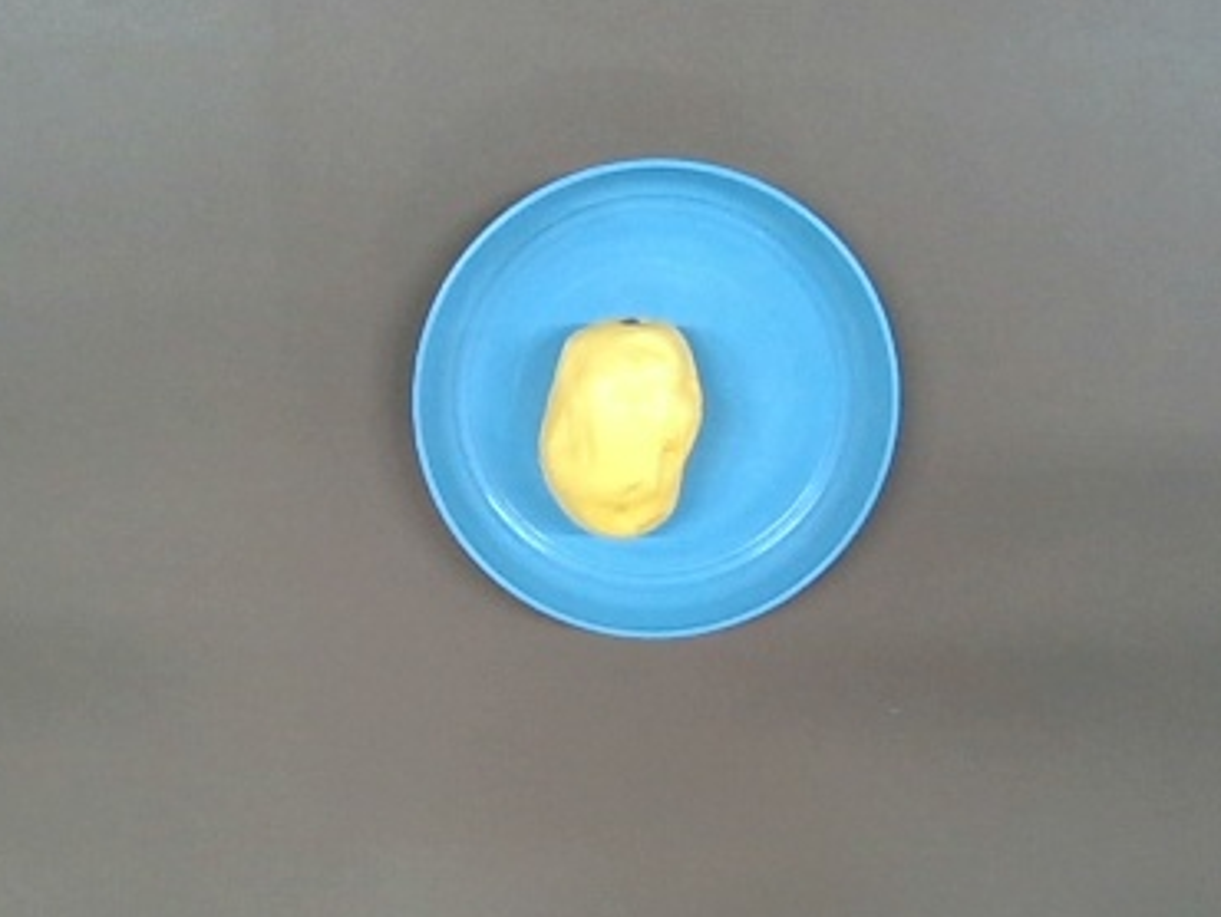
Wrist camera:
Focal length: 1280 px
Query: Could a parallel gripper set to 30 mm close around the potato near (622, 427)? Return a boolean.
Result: False
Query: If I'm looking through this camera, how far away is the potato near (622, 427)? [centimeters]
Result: The depth is 50.5 cm.
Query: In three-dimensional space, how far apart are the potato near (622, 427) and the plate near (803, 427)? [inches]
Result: Estimated: 3.4 in.
